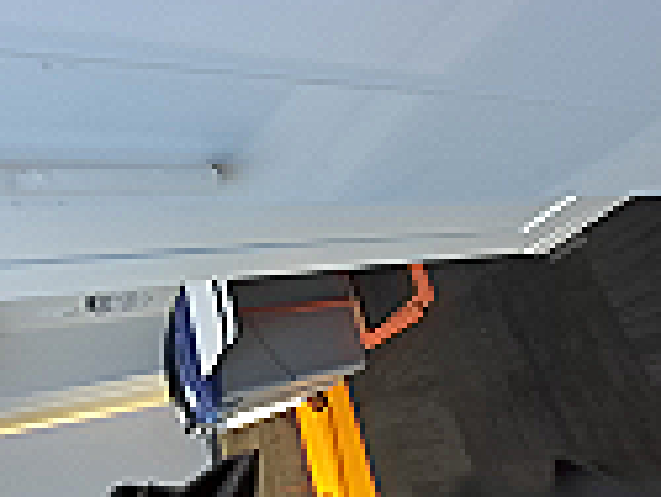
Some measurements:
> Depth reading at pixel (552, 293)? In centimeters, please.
110.9 centimeters
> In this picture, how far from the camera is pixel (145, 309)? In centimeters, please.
256.2 centimeters
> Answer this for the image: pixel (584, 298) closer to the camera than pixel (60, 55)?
no
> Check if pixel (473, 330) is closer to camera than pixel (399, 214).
no
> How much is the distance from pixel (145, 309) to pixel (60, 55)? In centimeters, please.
250.5 centimeters
